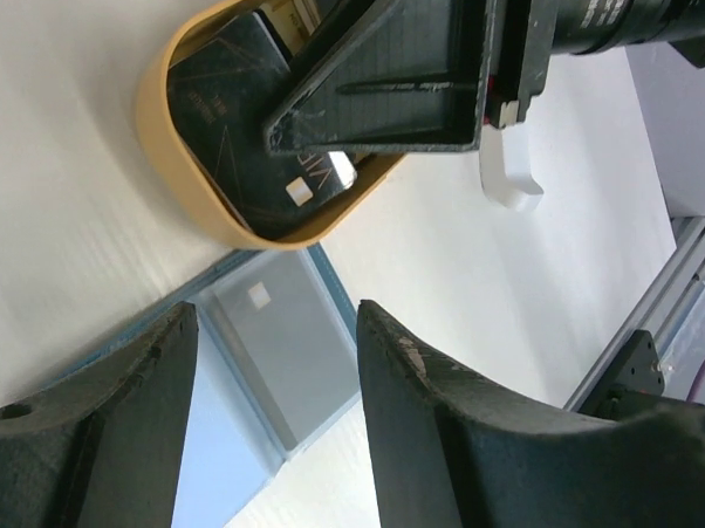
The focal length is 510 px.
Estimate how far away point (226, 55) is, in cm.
21.3
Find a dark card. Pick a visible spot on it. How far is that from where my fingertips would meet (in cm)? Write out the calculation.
Where the fingertips would meet: pixel (275, 312), depth ≈ 14.9 cm
Dark card: pixel (224, 82), depth ≈ 21.4 cm
Ahead = object depth - fingertip depth = 21.4 - 14.9 = 6.5 cm
Right of the fingertips ≈ -2.3 cm
Down from the fingertips ≈ -8.9 cm
Straight-line distance = √(ahead² + right² + down²) = √(6.5² + (-2.3)² + (-8.9)²) = 11.3 cm
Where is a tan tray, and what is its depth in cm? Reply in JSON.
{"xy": [172, 159], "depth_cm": 20.1}
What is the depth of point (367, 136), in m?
0.195
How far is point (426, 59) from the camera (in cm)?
18.2
